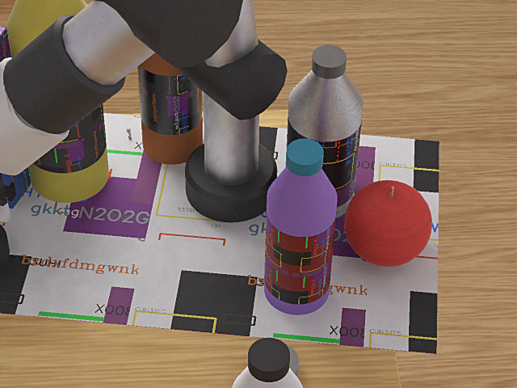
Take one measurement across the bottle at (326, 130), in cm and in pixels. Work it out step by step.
Real size ≈ 6.5 cm
Edges: (287, 127), (360, 134)
Size in pixels = √((360 − 287)² + (134 − 127)²) = 73 px
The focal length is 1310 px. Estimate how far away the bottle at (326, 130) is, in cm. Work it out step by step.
Depth = focal length × real size ÷ size in pixels = 1310 × 6.5 ÷ 73 = 116.6 cm
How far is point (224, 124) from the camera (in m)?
1.162
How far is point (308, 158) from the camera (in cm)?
104.7
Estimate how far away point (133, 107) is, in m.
2.591
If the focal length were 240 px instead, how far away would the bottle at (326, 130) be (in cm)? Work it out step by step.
Depth = focal length × real size ÷ size in pixels = 240 × 6.5 ÷ 73 = 21.4 cm
